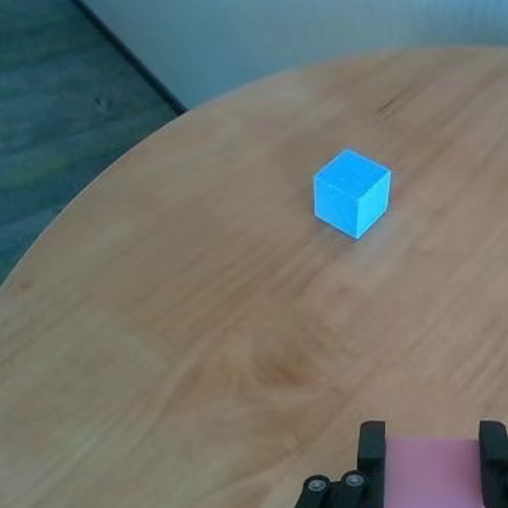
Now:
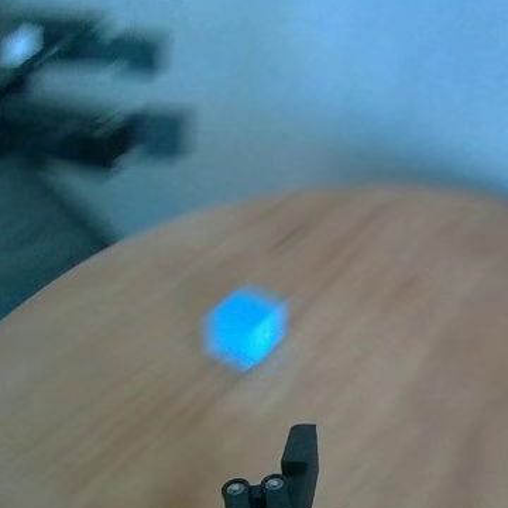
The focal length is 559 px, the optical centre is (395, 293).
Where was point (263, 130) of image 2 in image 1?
out of view
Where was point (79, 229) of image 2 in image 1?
[162, 105]
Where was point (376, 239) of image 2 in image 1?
[491, 106]
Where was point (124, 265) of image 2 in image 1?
[220, 123]
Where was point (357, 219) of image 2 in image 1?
[470, 83]
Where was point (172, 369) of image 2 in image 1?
[274, 234]
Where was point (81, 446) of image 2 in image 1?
[184, 307]
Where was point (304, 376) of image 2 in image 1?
[414, 250]
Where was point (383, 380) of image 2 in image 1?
[500, 261]
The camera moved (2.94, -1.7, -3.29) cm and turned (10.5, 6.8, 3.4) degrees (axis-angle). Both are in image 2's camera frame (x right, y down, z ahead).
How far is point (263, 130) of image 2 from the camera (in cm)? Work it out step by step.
In image 1: out of view, so can't triangulate
Depth: about 81.7 cm
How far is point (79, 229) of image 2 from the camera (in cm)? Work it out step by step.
In image 1: (162, 105)
Lens distortion: small
With the camera's turn undone = (162, 105) rotated by (-10.5, -6.8, -3.4) degrees = (83, 222)
Parallax in y = 222 - 229 = -7 px, too small to triangulate
Depth: about 144.8 cm
